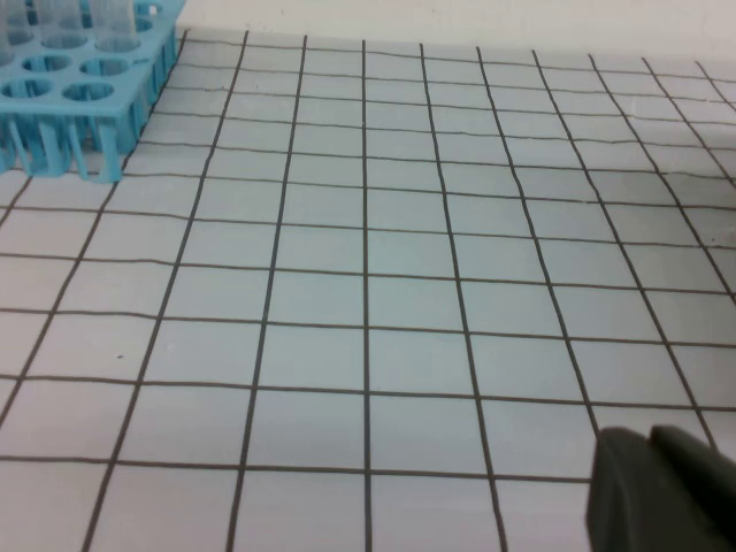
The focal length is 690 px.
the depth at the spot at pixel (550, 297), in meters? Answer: About 0.342 meters from the camera.
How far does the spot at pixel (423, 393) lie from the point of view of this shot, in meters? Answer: About 0.288 meters from the camera.
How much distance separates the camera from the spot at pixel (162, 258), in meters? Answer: That's 0.335 meters.
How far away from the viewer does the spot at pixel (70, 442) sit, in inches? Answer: 10.0 inches.
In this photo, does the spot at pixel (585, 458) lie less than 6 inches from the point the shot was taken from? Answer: No
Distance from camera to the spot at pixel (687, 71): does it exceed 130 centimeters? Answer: No
